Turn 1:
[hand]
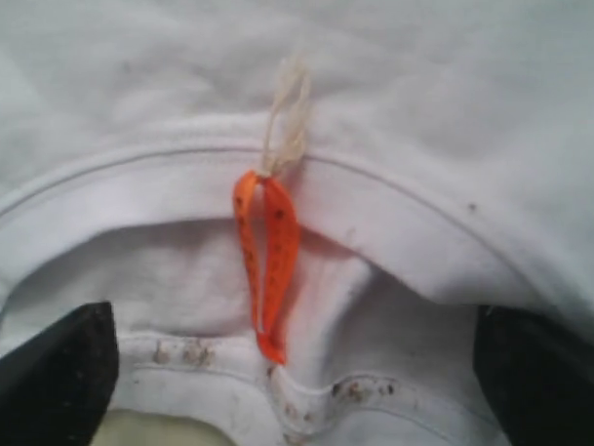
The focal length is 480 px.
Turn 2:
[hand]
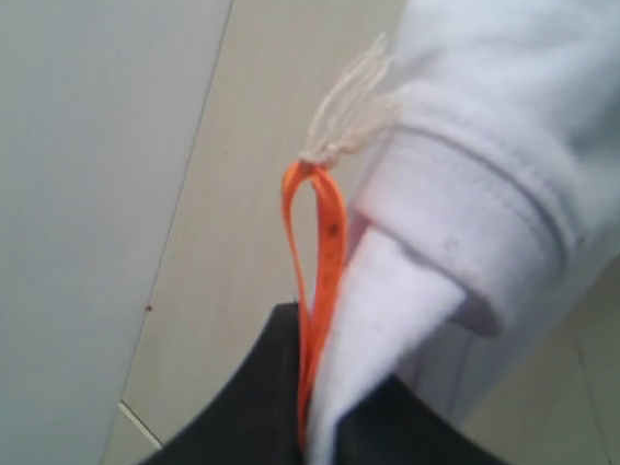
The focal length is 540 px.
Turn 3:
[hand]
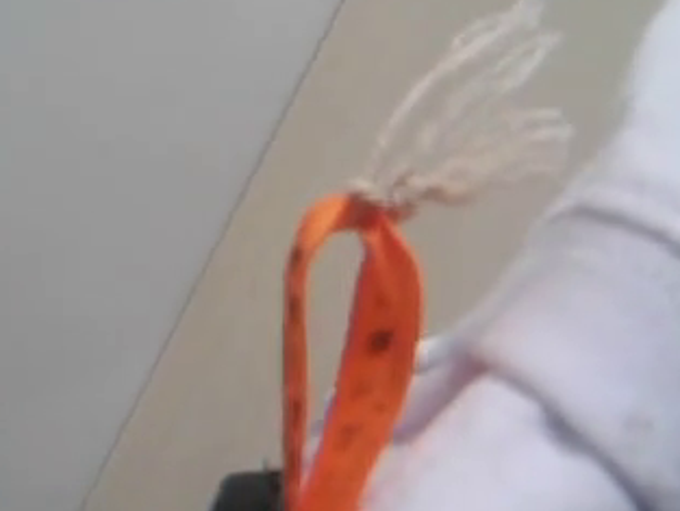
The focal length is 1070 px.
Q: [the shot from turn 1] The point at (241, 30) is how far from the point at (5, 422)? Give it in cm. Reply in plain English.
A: I get 9.2 cm.
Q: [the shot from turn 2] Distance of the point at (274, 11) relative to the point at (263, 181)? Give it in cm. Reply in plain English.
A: ~15.2 cm
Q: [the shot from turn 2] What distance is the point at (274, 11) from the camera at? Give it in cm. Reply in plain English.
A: That's 47.2 cm.
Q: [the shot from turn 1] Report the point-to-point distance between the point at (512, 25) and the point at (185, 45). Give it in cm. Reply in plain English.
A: 7.6 cm or so.
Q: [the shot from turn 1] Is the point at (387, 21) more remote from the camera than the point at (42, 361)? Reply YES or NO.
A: YES
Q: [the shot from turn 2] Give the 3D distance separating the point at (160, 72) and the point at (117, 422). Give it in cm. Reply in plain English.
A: Around 40.6 cm, point to point.
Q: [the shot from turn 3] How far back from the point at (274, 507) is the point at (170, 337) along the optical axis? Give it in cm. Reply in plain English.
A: 56.8 cm more distance.
